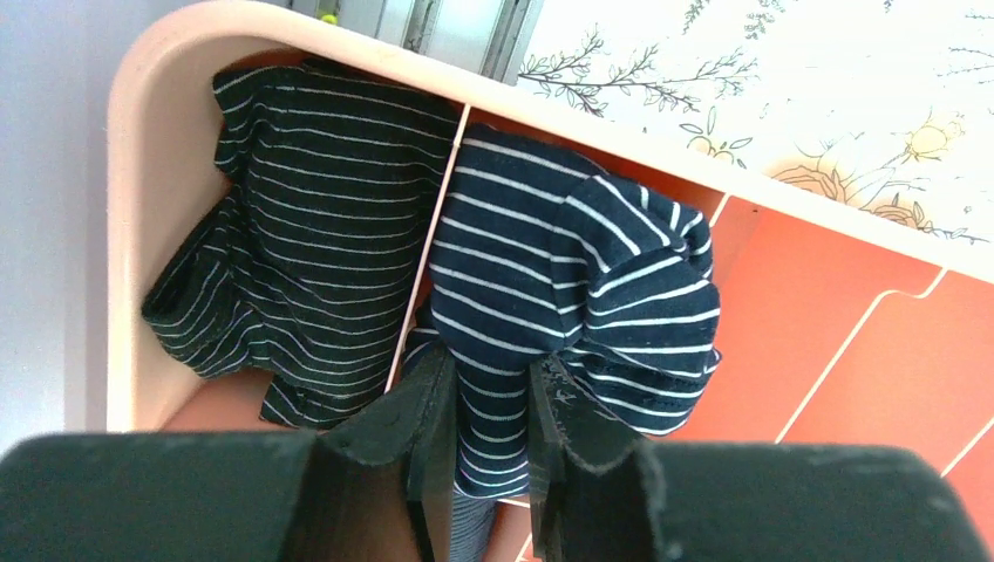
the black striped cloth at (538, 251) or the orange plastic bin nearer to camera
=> The black striped cloth.
